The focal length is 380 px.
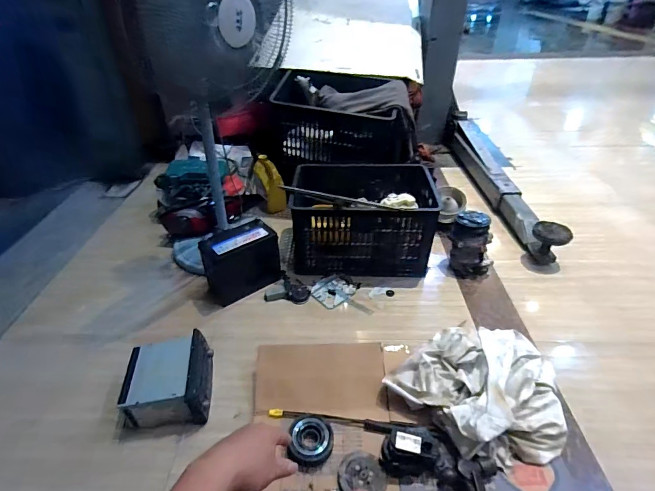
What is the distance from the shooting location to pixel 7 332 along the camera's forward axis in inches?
44.76

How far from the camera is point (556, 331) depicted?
1.184 meters

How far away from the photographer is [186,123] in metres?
1.946

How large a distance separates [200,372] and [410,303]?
2.295 ft

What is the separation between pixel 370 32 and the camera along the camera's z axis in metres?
2.069

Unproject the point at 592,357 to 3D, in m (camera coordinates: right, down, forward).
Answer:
(0.761, 0.321, 1.108)

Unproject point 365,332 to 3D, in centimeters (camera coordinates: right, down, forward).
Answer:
(11.5, 26.6, 115.2)

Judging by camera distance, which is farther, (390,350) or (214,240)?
(214,240)

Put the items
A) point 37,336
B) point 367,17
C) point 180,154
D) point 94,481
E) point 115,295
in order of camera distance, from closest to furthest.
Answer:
point 94,481 → point 37,336 → point 115,295 → point 180,154 → point 367,17

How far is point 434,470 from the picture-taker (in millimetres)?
822

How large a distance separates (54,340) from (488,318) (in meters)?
1.413

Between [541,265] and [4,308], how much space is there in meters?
1.819

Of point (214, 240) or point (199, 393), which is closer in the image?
point (199, 393)

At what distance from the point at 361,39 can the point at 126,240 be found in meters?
1.520

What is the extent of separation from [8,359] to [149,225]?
2.291ft

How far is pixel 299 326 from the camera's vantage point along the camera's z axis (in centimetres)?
118.3

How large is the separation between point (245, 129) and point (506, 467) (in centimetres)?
164.9

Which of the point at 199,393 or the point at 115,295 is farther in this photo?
the point at 115,295

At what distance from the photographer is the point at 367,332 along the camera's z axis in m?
1.151

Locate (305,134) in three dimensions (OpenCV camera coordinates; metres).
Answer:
(-0.098, -0.481, 1.625)

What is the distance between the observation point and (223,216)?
1.500 metres

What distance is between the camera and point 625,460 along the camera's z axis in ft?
2.857

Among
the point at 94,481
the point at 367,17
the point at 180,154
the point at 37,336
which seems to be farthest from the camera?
the point at 367,17
